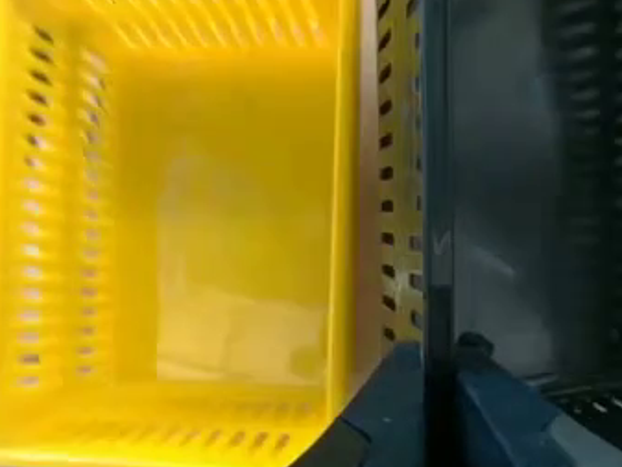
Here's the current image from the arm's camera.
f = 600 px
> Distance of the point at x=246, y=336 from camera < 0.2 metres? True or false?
false
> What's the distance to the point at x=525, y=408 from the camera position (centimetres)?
7.4
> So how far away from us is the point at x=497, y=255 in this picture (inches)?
8.3
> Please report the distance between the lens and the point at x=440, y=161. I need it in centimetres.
10.5
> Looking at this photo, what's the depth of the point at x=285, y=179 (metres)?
0.353
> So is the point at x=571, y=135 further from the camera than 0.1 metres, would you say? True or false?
true
